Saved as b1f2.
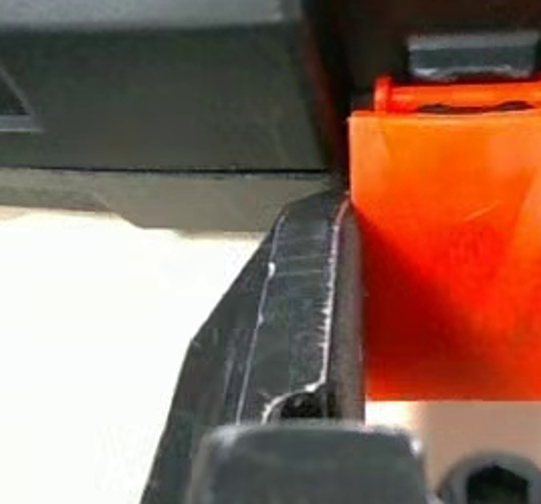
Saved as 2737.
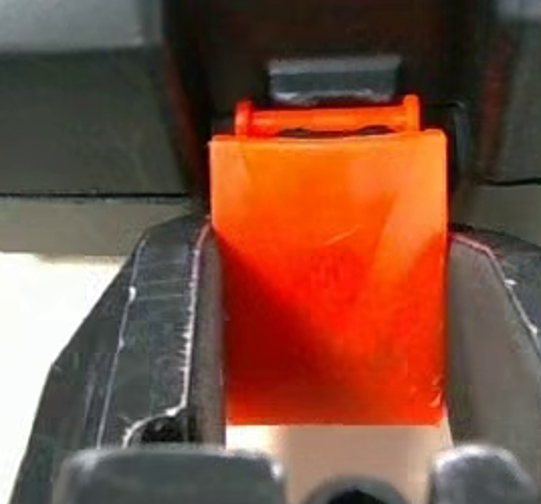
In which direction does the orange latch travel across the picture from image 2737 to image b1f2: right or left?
right

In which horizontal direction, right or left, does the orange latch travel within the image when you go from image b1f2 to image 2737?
left

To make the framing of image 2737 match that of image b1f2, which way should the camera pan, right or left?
left

